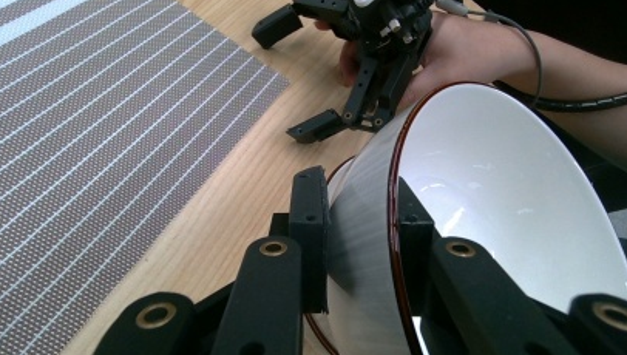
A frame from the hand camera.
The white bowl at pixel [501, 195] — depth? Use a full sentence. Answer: The camera is separated from the white bowl at pixel [501, 195] by 172 millimetres.
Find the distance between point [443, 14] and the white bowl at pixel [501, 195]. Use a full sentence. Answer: Point [443, 14] and the white bowl at pixel [501, 195] are 156 millimetres apart.
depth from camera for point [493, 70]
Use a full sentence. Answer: The range from the camera to point [493, 70] is 258 millimetres.
